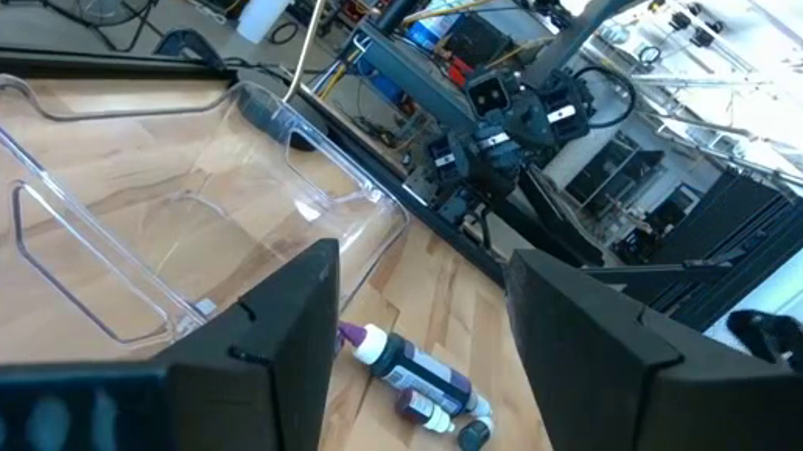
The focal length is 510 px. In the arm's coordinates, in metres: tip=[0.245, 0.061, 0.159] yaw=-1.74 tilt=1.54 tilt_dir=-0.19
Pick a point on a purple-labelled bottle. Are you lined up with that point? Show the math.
Purple-labelled bottle: pixel (403, 366)
Spot straight below the gripper: below the image
Error right in the image ≈ 0.134 m
Error up in the image ≈ 0.202 m
Image right, in the arm's axes = (cos(yaw), sin(yaw)) = (cos(-1.74), sin(-1.74)) = (-0.168, -0.986)
Image up, in the arm's axes = (-sin(yaw), cos(yaw)) = (0.986, -0.168)
Move = error right · image right + error up · image up = 0.134 · (-0.168, -0.986) + 0.202 · (0.986, -0.168) = (0.177, -0.166) m
Goal = tip + move = (0.245, 0.061) + (0.177, -0.166) = (0.422, -0.105) m
Distance to move = √(0.177² + (-0.166)²) = 0.243 m
Lined up (within 0.02 m)? 0.243 ≥ 0.02, so no
